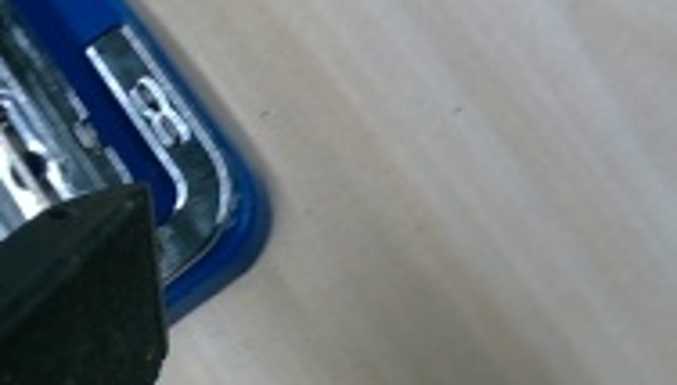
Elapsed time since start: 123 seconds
- Give the depth of the spot near (x=160, y=124) relative to the camera. (Unit: inches) A rough figure will do. Write numbers in words.
- six inches
- Give the 3D distance separating the surface at (x=635, y=275) and the spot near (x=160, y=124). (Unit: inches) A rough figure will do. Write numbers in words.
- four inches
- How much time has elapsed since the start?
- 123 seconds
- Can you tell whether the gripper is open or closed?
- No, only one finger is clearly visible.
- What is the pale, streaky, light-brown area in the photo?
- It is a surface with a wood-grain look, like a tabletop.
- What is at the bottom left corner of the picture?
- It is a dark, angular gripper finger.
